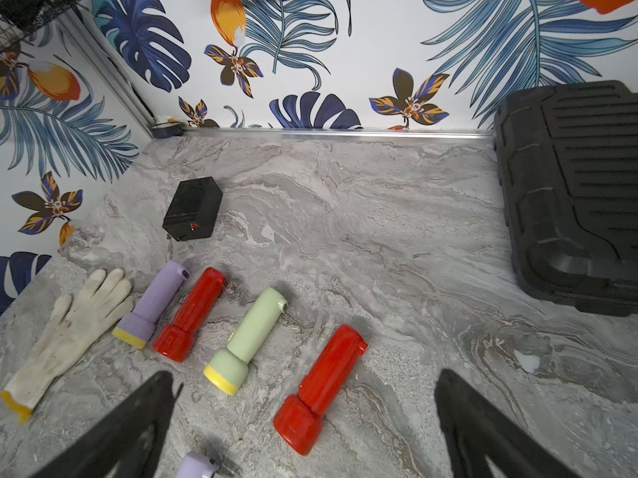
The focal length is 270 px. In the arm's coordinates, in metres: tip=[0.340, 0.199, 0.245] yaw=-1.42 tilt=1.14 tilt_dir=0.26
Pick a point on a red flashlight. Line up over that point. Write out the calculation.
Red flashlight: pixel (320, 389)
Spot straight below the gripper: (359, 433)
Gap right in the image: about -0.034 m
Gap up in the image: about 0.034 m
Image right, in the arm's axes = (cos(yaw), sin(yaw)) = (cos(-1.42), sin(-1.42)) = (0.150, -0.989)
Image up, in the arm's axes = (-sin(yaw), cos(yaw)) = (0.989, 0.150)
Move = gap right * image right + gap up * image up = -0.034 * (0.150, -0.989) + 0.034 * (0.989, 0.150) = (0.029, 0.039) m
New position = tip + move = (0.340, 0.199) + (0.029, 0.039) = (0.369, 0.238) m
Distance to move = sqrt(0.029^2 + 0.039^2) = 0.049 m
Lined up to begin with (within 0.02 m)? 0.049 >= 0.02, so no
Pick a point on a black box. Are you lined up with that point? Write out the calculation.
Black box: pixel (193, 208)
Spot straight below the gripper: (359, 433)
Gap right in the image: about -0.244 m
Gap up in the image: about 0.293 m
Image right, in the arm's axes = (cos(yaw), sin(yaw)) = (cos(-1.42), sin(-1.42)) = (0.150, -0.989)
Image up, in the arm's axes = (-sin(yaw), cos(yaw)) = (0.989, 0.150)
Move = gap right * image right + gap up * image up = -0.244 * (0.150, -0.989) + 0.293 * (0.989, 0.150) = (0.253, 0.285) m
New position = tip + move = (0.340, 0.199) + (0.253, 0.285) = (0.593, 0.484) m
Distance to move = sqrt(0.253^2 + 0.285^2) = 0.381 m
Lined up (within 0.02 m)? 0.381 >= 0.02, so no
